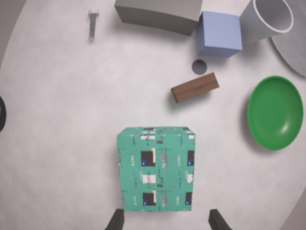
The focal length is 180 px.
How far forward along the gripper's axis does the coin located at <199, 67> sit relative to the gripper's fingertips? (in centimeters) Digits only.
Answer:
15.6
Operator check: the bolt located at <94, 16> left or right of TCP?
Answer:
left
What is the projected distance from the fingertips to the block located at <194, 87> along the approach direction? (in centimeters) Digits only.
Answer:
12.2
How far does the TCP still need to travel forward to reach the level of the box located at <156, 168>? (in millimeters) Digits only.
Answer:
88
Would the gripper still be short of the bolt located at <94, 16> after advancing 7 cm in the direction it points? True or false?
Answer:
True.
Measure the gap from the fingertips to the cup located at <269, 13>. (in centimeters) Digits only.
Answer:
31.7
